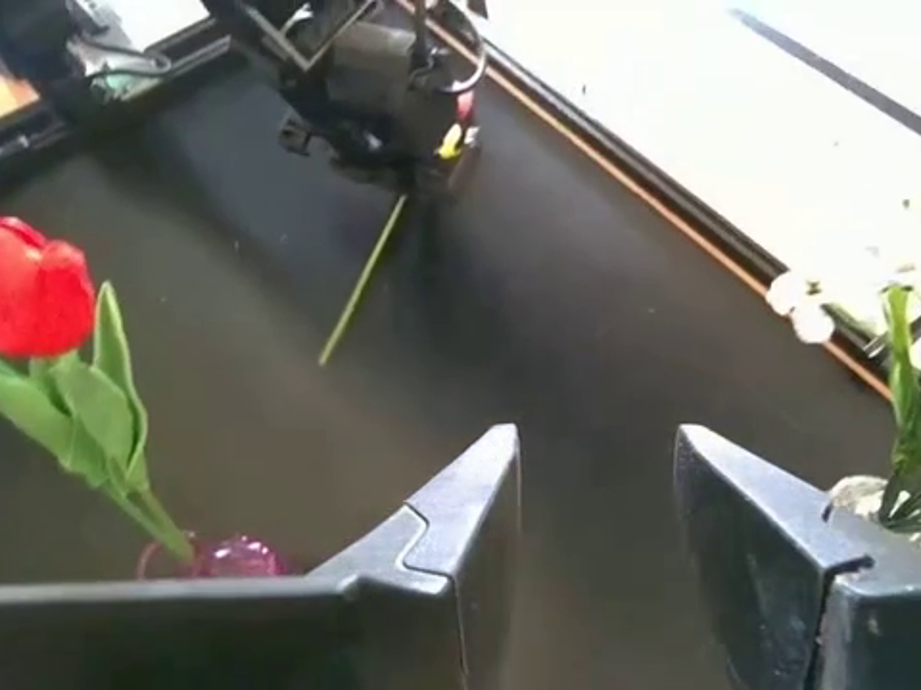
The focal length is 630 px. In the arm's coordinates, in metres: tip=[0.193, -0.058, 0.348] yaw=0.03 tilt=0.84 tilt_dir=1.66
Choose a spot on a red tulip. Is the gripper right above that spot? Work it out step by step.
Red tulip: at (31, 305)
Where the gripper would land: (603, 612)
Offset right in the image ≈ -0.175 m
Offset up in the image ≈ 0.063 m
Image right, in the arm's axes = (cos(yaw), sin(yaw)) = (cos(0.03), sin(0.03)) = (1.000, 0.030)
Image up, in the arm's axes = (-sin(yaw), cos(yaw)) = (-0.030, 1.000)
Move = offset right * image right + offset up * image up = -0.175 * (1.000, 0.030) + 0.063 * (-0.030, 1.000) = (-0.177, 0.058) m
Target = tip + move = (0.193, -0.058) + (-0.177, 0.058) = (0.016, 0.000) m
Length of the move = sqrt((-0.177)^2 + 0.058^2) = 0.186 m
Lined up (within 0.02 m)? 0.186 >= 0.02, so no
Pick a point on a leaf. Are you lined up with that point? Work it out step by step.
Leaf: at (112, 353)
Where the gripper would land: (603, 612)
Offset right in the image ≈ -0.196 m
Offset up in the image ≈ 0.077 m
Image right, in the arm's axes = (cos(yaw), sin(yaw)) = (cos(0.03), sin(0.03)) = (1.000, 0.030)
Image up, in the arm's axes = (-sin(yaw), cos(yaw)) = (-0.030, 1.000)
Move = offset right * image right + offset up * image up = -0.196 * (1.000, 0.030) + 0.077 * (-0.030, 1.000) = (-0.198, 0.071) m
Target = tip + move = (0.193, -0.058) + (-0.198, 0.071) = (-0.005, 0.013) m
Length of the move = sqrt((-0.198)^2 + 0.071^2) = 0.210 m
Lined up (within 0.02 m)? 0.210 >= 0.02, so no
